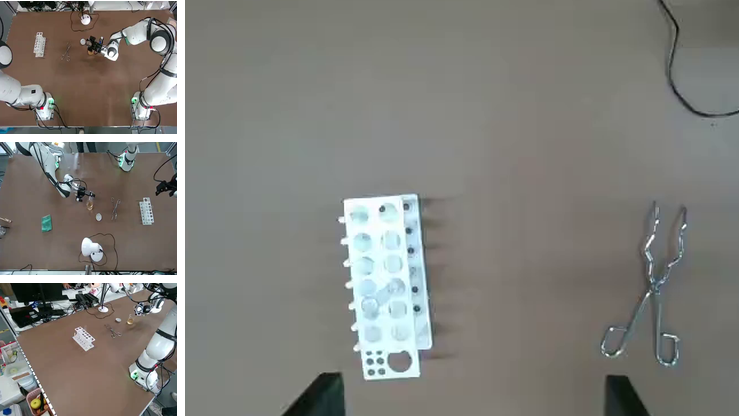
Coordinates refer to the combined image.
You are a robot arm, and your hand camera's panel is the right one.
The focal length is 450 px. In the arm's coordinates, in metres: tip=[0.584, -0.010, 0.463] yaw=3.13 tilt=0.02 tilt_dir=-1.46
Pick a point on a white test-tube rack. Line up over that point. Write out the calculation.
White test-tube rack: at (387, 288)
Going straight down, the gripper lands at: (502, 238)
Gap right in the image ≈ -0.135 m
Gap up in the image ≈ -0.051 m
Image right, in the arm's axes = (cos(yaw), sin(yaw)) = (cos(3.13), sin(3.13)) = (-1.000, 0.012)
Image up, in the arm's axes = (-sin(yaw), cos(yaw)) = (-0.012, -1.000)
Move = gap right × image right + gap up × image up = -0.135 × (-1.000, 0.012) + (-0.051) × (-0.012, -1.000) = (0.136, 0.049) m
Goal = tip + move = (0.584, -0.010) + (0.136, 0.049) = (0.720, 0.039) m
Distance to move = √(0.136² + 0.049²) = 0.145 m
Already lined up (within 0.02 m)? 0.145 ≥ 0.02, so no
